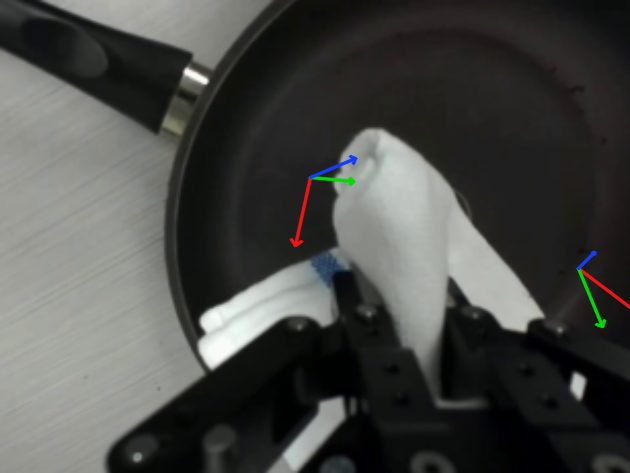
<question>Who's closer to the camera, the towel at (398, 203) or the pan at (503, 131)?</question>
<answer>the towel</answer>
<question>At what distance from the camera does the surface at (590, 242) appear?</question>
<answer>294mm</answer>
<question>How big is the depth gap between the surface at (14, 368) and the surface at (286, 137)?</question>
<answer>61mm</answer>
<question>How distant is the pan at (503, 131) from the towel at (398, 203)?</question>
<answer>164mm</answer>
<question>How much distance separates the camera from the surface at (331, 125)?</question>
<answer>263mm</answer>
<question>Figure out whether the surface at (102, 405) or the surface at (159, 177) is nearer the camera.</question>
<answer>the surface at (159, 177)</answer>
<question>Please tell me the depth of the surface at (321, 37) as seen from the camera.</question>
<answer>245mm</answer>
